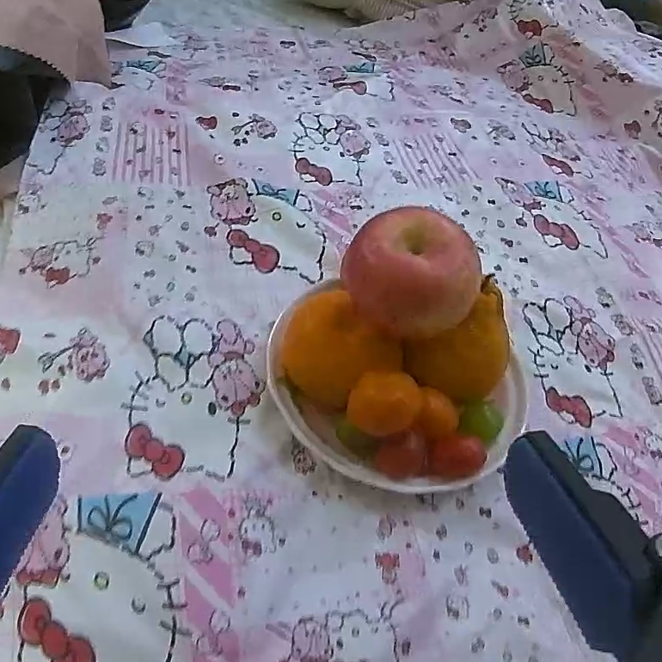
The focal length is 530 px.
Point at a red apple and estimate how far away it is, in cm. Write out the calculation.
Position in the image: (413, 266)
Opposite edges: (355, 236), (471, 307)
Span in pixels = √((471 − 355)² + (307 − 236)²) = 136 px
Real span ≈ 7.9 cm
Depth = focal length × real span / span in pixels = 530 × 7.9 / 136 = 30.8 cm
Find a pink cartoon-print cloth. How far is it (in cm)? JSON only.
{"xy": [217, 616], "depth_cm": 24.7}
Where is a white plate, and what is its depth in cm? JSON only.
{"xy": [312, 429], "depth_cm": 33.5}
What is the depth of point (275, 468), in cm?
32.2
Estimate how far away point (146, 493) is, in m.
0.30
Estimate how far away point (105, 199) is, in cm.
48.2
